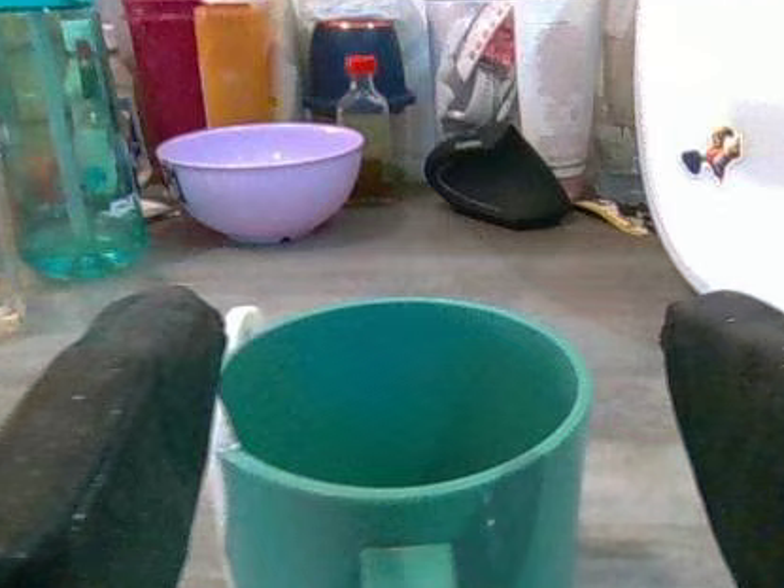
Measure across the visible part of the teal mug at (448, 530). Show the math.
Actual size ≈ 6.9 cm
Edge pixels: (223, 521), (572, 536)
Size in the image = sqrt((572 - 223)^2 + (536 - 521)^2) = 349 px
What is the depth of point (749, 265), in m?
0.333
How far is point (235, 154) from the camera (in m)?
0.555
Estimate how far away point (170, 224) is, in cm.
55.7
